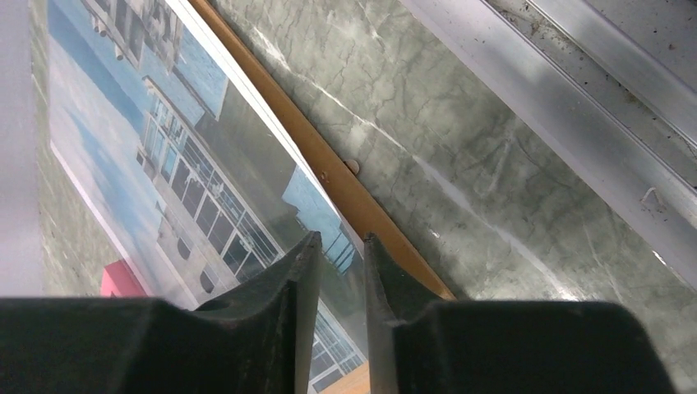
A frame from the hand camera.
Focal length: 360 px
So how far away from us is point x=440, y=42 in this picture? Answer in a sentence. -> It's about 131 mm away.
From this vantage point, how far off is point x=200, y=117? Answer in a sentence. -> The camera is 215 mm from point x=200, y=117.
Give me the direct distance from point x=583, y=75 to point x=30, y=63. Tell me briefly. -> Somewhere around 534 mm.
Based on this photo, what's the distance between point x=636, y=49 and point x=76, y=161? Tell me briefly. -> About 465 mm, straight-line.
